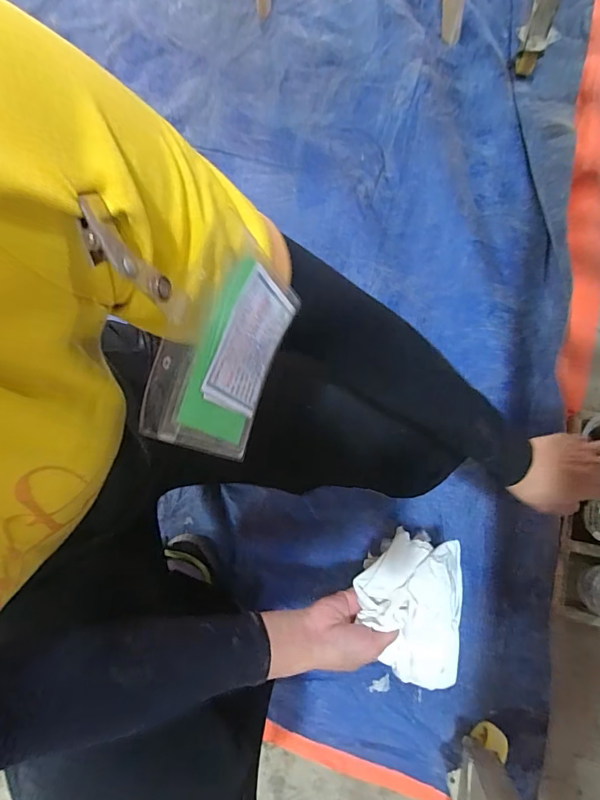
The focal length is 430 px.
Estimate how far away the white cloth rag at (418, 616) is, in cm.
47.7
